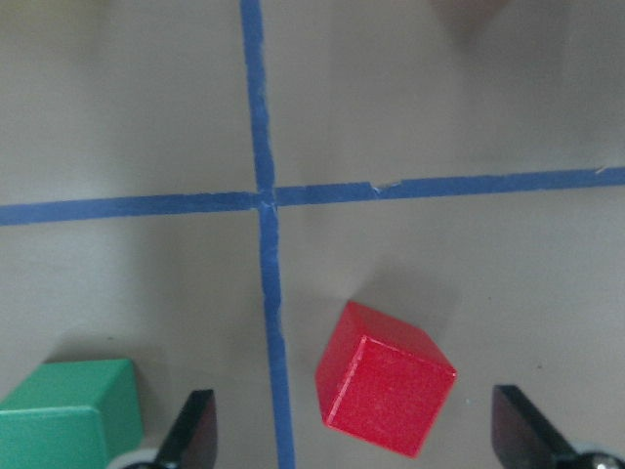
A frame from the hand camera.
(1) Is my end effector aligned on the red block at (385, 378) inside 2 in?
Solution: Yes
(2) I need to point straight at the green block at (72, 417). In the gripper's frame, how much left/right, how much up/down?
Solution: Shift 11.8 cm left and 2.6 cm down.
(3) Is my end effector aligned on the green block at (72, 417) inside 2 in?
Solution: No
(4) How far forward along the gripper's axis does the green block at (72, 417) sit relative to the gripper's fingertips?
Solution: I'd say 3.3 cm.
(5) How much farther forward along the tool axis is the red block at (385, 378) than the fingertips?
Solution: 4.8 cm.
